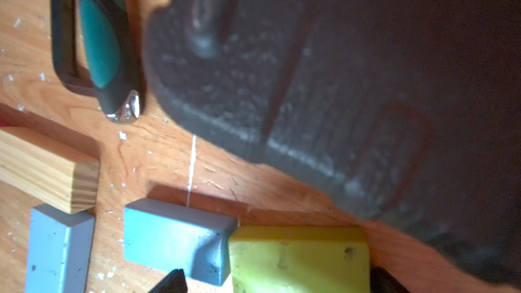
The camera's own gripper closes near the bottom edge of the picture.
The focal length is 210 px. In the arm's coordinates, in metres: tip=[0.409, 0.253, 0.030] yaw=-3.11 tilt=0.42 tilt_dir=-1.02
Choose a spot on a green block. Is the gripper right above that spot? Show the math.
Green block: pixel (298, 269)
Spot straight below the gripper: (279, 280)
Offset right in the image ≈ 0.009 m
Offset up in the image ≈ 0.007 m
Image right, in the arm's axes = (cos(yaw), sin(yaw)) = (cos(-3.11), sin(-3.11)) = (-1.000, -0.032)
Image up, in the arm's axes = (-sin(yaw), cos(yaw)) = (0.032, -1.000)
Move = offset right × image right + offset up × image up = 0.009 × (-1.000, -0.032) + 0.007 × (0.032, -1.000) = (-0.009, -0.007) m
Target = tip + move = (0.409, 0.253) + (-0.009, -0.007) = (0.400, 0.246) m
Distance to move = √((-0.009)² + (-0.007)²) = 0.011 m
Lined up (within 0.02 m)? 0.011 < 0.02, so yes
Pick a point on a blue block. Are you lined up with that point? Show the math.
Blue block: pixel (168, 234)
Spot straight below the gripper: (279, 280)
Offset right in the image ≈ -0.057 m
Offset up in the image ≈ 0.016 m
Image right, in the arm's axes = (cos(yaw), sin(yaw)) = (cos(-3.11), sin(-3.11)) = (-1.000, -0.032)
Image up, in the arm's axes = (-sin(yaw), cos(yaw)) = (0.032, -1.000)
Move = offset right × image right + offset up × image up = -0.057 × (-1.000, -0.032) + 0.016 × (0.032, -1.000) = (0.058, -0.014) m
Target = tip + move = (0.409, 0.253) + (0.058, -0.014) = (0.467, 0.239) m
Distance to move = √(0.058² + (-0.014)²) = 0.060 m
Lined up (within 0.02 m)? 0.060 ≥ 0.02, so no
